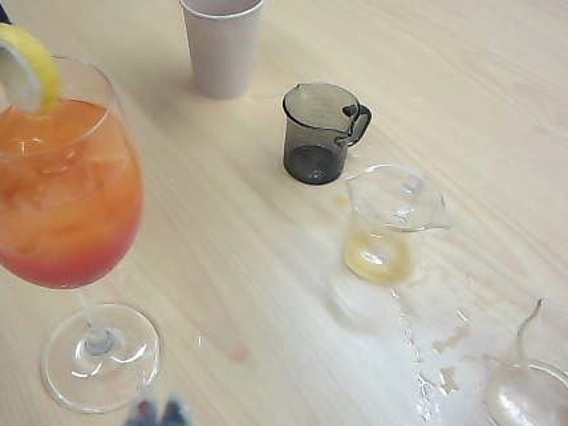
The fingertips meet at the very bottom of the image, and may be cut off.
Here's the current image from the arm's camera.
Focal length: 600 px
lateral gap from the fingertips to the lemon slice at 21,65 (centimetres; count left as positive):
+7.4
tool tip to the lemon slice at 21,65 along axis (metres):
0.171
